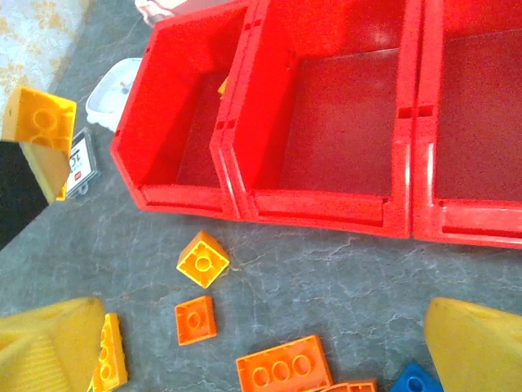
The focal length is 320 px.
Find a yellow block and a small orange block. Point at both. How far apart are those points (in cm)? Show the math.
Yellow block: at (202, 258), depth ≈ 27.7 cm
Small orange block: at (196, 319), depth ≈ 26.5 cm
Offset in the image plane ≈ 4.9 cm
Depth offset = 27.7 - 26.5 = 1.2 cm
Straight-line distance = √(offset in the image plane² + depth offset²) = √(4.9² + 1.2²) = 5.0 cm
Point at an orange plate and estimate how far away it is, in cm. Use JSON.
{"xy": [285, 371], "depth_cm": 21.9}
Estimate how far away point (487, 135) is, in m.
0.218
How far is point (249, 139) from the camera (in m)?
0.234
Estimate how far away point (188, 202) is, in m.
0.278
